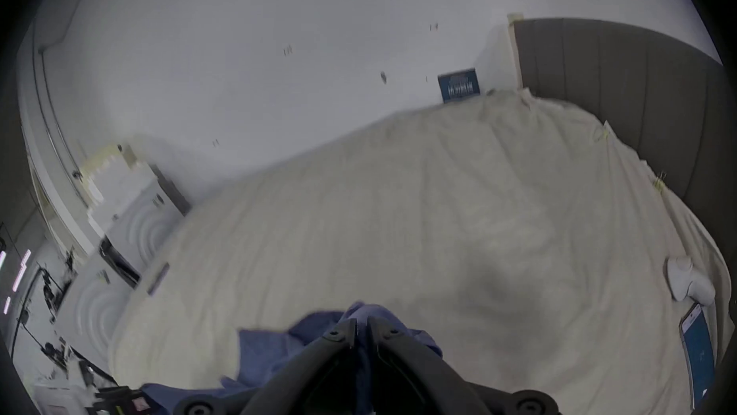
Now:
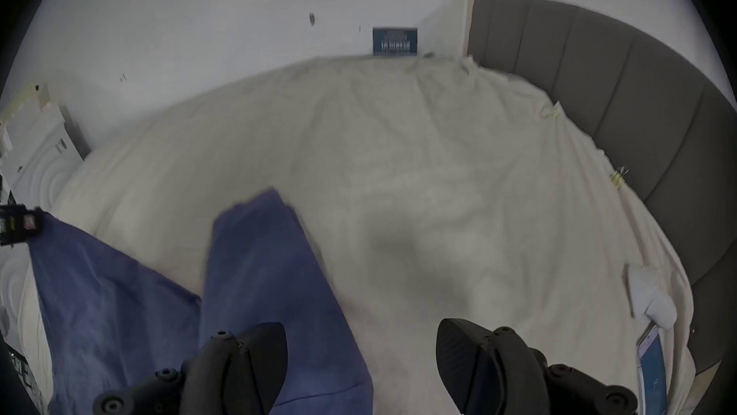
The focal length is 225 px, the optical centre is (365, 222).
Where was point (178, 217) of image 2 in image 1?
[334, 264]
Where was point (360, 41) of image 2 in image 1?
[430, 91]
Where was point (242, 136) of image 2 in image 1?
[368, 198]
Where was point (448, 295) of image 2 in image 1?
[538, 297]
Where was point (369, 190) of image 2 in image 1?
[480, 234]
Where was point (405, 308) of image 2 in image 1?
[513, 308]
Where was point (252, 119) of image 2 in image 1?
[369, 182]
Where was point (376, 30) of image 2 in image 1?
[440, 77]
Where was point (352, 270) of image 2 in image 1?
[478, 288]
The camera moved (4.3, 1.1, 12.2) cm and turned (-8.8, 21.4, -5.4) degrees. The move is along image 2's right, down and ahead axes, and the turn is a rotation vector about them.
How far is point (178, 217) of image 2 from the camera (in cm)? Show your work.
In image 1: (334, 264)
Lens distortion: too large to triangulate
Estimated depth ≈ 22.7 cm
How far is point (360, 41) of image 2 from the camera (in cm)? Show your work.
In image 1: (430, 91)
Lens distortion: too large to triangulate
Estimated depth ≈ 69.3 cm
